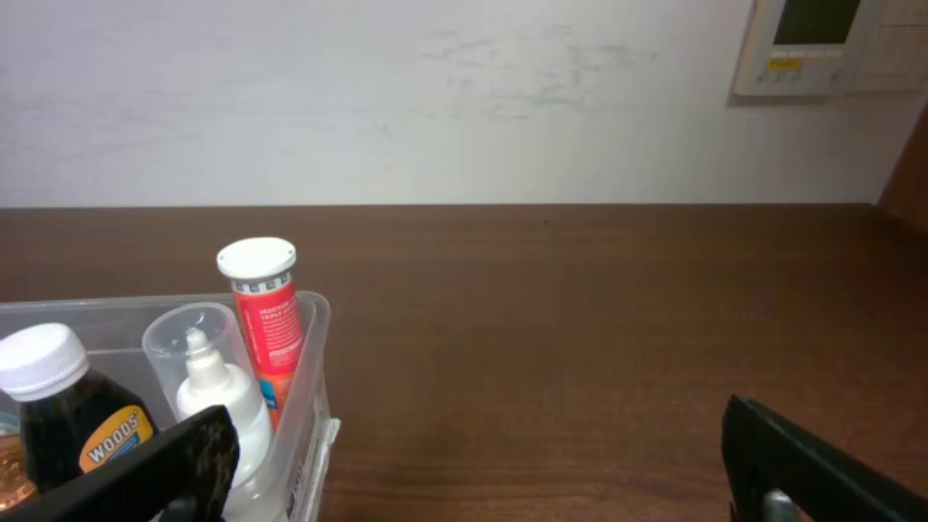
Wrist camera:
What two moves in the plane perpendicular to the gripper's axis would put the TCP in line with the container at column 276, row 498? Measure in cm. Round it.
7 cm to the left, 8 cm down.
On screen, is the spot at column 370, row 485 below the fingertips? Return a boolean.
True.
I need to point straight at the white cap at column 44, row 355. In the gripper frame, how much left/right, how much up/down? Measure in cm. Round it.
18 cm to the left, 5 cm down.
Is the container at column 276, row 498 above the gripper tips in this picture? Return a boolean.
False.
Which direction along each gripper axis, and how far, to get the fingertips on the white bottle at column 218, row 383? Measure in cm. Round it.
9 cm to the left, 4 cm down, 7 cm forward.
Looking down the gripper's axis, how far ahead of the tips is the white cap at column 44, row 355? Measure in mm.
89 mm.
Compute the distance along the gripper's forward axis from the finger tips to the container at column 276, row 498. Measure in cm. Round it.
5 cm.
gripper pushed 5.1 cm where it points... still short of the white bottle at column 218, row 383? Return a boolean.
True
